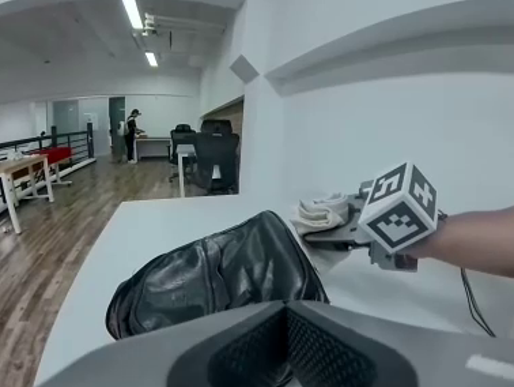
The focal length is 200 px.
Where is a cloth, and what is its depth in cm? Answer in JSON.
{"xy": [325, 213], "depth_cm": 29.1}
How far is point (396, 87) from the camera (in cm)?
69.0
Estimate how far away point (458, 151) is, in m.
0.526
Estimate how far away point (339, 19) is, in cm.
69.2
